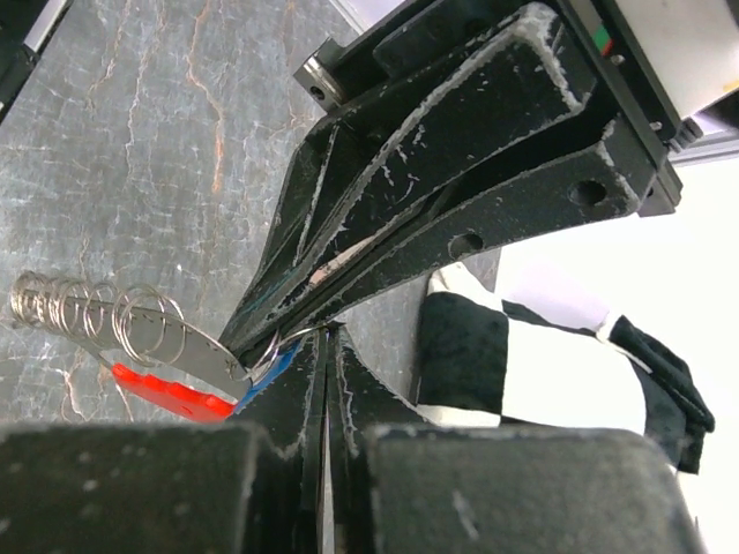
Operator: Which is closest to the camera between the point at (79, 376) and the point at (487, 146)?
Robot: The point at (487, 146)
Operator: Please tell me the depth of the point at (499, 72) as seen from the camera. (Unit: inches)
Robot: 4 inches
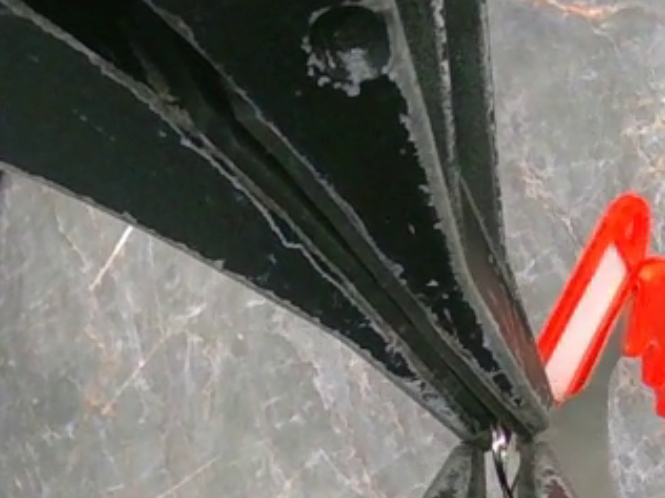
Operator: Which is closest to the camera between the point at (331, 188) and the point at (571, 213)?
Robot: The point at (331, 188)
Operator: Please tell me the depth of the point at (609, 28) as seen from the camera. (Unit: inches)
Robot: 19 inches
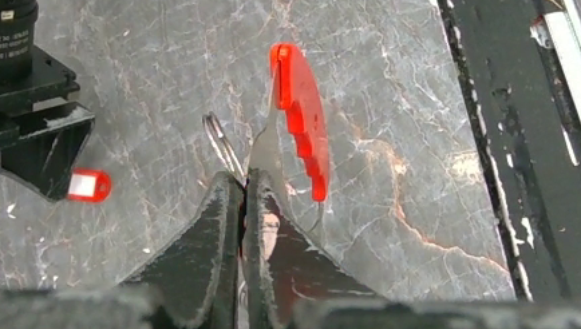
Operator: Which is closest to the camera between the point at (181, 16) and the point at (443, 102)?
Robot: The point at (443, 102)
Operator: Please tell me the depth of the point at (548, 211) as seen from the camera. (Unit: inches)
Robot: 12 inches
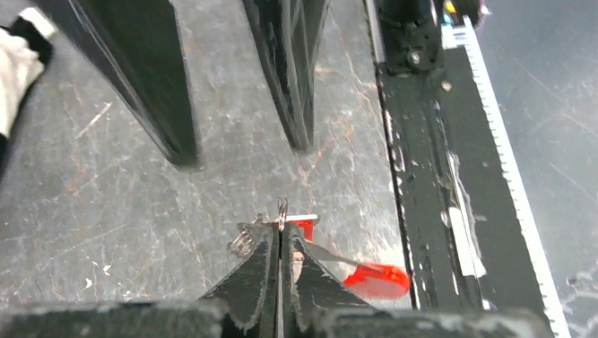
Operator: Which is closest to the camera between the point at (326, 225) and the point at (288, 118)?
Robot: The point at (288, 118)
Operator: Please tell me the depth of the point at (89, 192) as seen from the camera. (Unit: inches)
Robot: 19 inches
